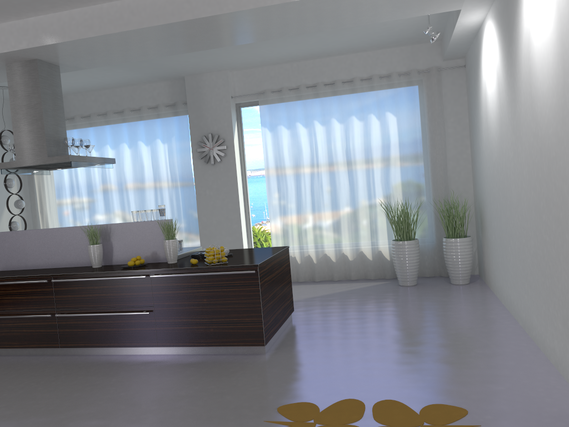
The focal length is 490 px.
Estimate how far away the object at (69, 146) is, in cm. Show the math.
Opposite edges: (69, 137), (70, 155)
Real span ≈ 20.0 cm
Span in the image = √((70 - 69)² + (155 - 137)²) = 18 px
Distance from the camera = focal length × real span / span in the image = 490 × 20.0 / 18 = 544.4 cm
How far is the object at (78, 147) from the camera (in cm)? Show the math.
Opposite edges: (82, 139), (76, 155)
Real span ≈ 20.3 cm
Span in the image = √((82 - 76)² + (155 - 139)²) = 17 px
Distance from the camera = focal length × real span / span in the image = 490 × 20.3 / 17 = 585.1 cm
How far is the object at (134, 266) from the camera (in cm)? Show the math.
Opposite edges: (121, 266), (146, 266)
Real span ≈ 26.1 cm
Span in the image = 146 - 121 = 25 px
Distance from the camera = focal length × real span / span in the image = 490 × 26.1 / 25 = 511.6 cm
